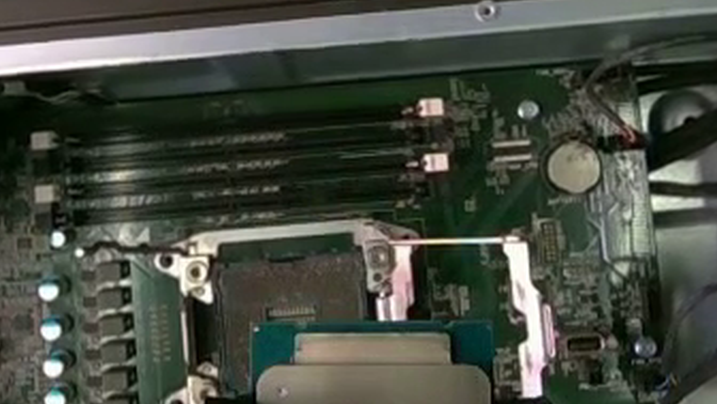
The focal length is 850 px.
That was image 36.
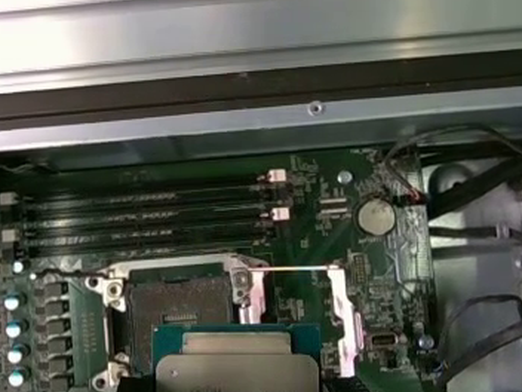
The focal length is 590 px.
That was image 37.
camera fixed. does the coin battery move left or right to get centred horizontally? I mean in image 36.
left
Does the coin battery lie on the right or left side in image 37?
right
